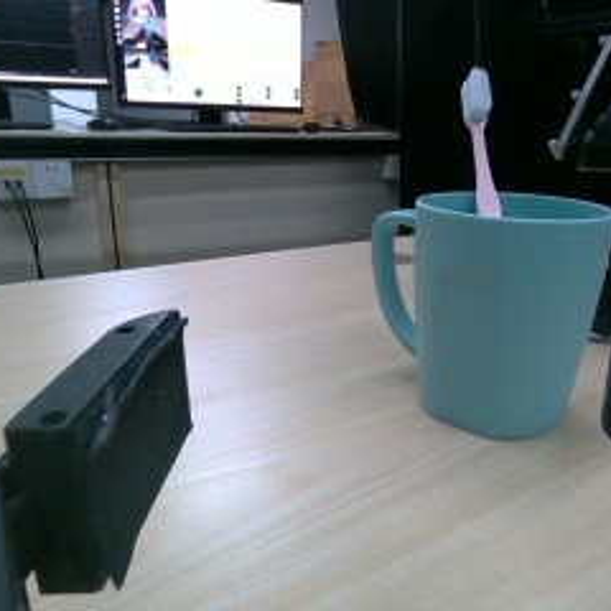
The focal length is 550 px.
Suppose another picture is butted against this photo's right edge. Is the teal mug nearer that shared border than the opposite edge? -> yes
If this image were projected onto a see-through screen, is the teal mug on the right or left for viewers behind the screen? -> left
